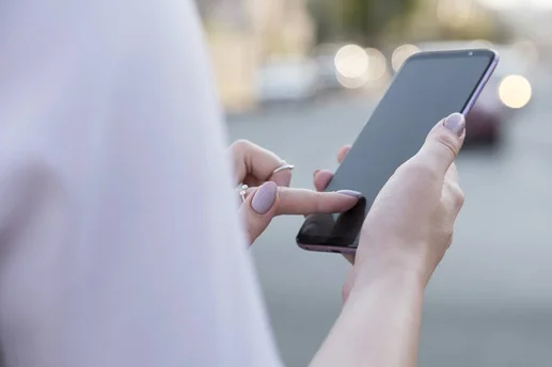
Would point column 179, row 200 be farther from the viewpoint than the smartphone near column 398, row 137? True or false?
false
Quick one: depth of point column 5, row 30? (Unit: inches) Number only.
31.7
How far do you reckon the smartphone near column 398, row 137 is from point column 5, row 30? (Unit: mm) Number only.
236
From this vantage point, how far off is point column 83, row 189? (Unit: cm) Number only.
80.2
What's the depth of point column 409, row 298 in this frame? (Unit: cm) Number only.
84.4
